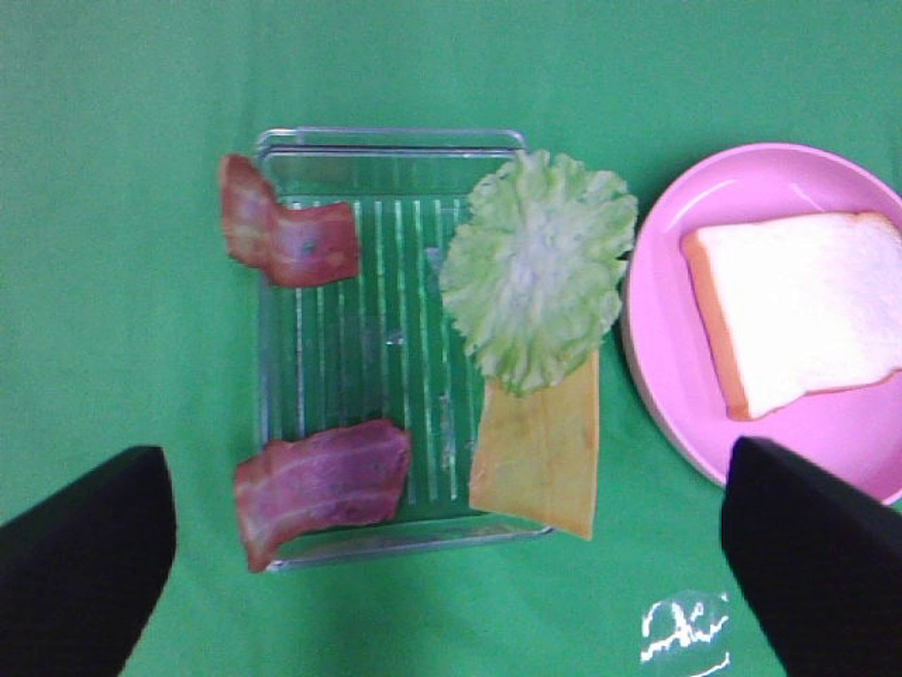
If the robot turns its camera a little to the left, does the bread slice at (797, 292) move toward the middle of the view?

no

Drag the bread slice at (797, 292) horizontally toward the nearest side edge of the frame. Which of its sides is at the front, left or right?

right

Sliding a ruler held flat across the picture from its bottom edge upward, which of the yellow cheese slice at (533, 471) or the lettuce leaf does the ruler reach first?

the yellow cheese slice

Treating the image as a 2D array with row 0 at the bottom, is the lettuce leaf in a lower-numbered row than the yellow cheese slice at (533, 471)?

no

